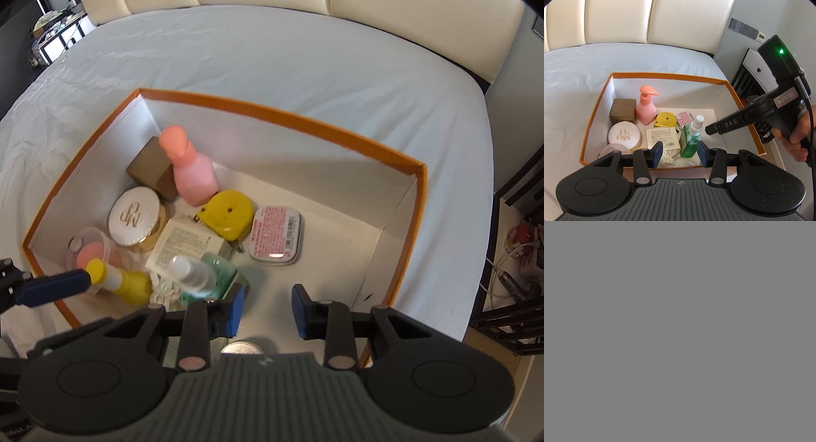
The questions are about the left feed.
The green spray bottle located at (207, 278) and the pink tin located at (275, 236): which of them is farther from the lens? pink tin
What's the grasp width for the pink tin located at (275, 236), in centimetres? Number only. 4.8
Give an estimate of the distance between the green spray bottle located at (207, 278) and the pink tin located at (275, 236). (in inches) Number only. 4.0
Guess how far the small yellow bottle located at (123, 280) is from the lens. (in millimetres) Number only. 201
